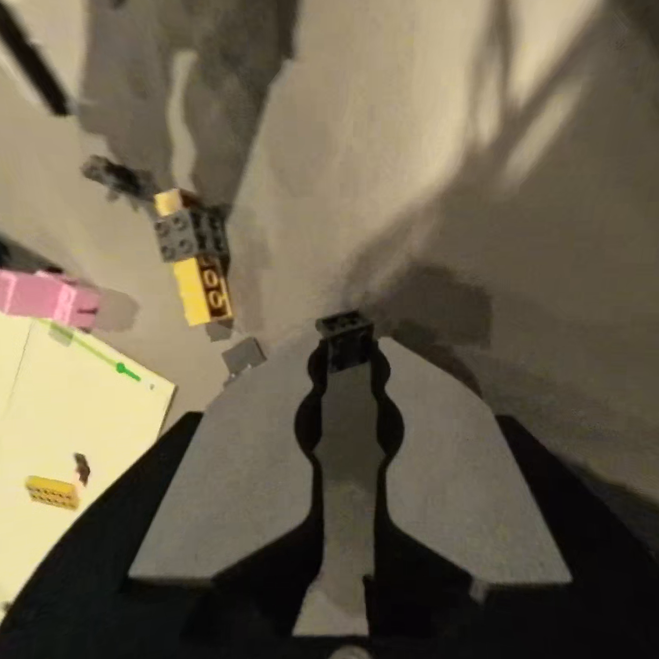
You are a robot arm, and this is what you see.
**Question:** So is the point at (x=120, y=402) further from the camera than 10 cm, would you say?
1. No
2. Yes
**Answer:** 2. Yes

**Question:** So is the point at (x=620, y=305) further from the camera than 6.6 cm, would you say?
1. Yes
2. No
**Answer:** 1. Yes

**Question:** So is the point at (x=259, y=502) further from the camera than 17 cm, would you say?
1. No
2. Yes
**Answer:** 1. No

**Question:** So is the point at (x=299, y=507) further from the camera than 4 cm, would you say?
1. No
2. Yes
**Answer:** 2. Yes

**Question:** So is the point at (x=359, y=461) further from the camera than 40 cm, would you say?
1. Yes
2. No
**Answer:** 2. No

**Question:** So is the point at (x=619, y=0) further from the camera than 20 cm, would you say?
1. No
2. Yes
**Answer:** 1. No

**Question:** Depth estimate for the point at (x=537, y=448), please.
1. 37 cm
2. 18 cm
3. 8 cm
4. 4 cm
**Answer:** 3. 8 cm

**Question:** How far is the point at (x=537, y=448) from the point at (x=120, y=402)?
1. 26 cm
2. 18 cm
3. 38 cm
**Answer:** 2. 18 cm

